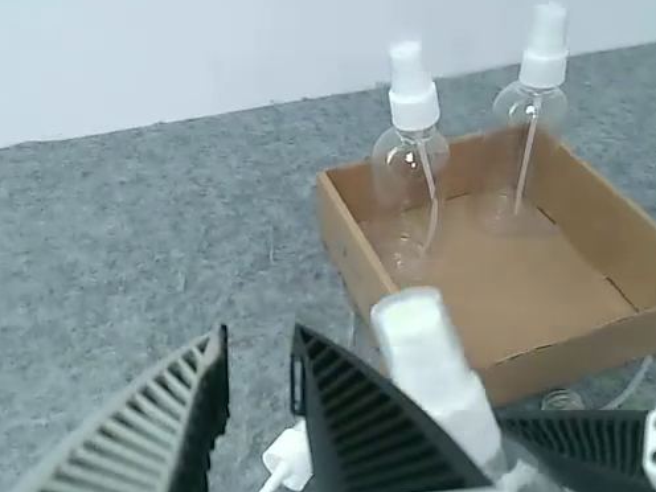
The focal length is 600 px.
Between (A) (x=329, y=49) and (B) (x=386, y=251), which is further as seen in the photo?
(A) (x=329, y=49)

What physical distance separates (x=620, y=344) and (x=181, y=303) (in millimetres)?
239

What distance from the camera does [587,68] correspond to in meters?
0.546

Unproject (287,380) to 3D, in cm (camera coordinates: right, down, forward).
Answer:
(-2.2, 7.2, 32.0)

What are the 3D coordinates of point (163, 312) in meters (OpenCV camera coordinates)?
(-0.098, 0.040, 0.351)

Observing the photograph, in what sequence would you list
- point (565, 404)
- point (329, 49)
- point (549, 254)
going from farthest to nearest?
point (329, 49)
point (549, 254)
point (565, 404)

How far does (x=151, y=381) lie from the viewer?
10.4 centimetres

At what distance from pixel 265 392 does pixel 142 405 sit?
223mm

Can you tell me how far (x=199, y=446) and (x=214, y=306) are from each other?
0.852ft

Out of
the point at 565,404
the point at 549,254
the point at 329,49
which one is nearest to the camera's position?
the point at 565,404

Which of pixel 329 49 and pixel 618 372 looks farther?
pixel 329 49

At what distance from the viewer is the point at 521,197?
40.8cm

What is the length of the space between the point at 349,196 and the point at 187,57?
189 mm

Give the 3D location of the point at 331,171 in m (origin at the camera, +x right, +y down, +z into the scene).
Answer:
(0.002, -0.046, 0.367)

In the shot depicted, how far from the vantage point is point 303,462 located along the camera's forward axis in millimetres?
271

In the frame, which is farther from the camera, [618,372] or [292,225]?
[292,225]

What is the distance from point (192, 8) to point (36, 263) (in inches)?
8.56

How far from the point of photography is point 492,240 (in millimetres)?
395

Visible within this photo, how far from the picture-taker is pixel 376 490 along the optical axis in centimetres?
8.4

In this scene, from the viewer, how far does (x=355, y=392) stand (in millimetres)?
105

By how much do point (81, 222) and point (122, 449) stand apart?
35.3 cm

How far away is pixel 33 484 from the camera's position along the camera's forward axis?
80 millimetres

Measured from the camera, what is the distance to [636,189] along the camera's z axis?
0.425 metres
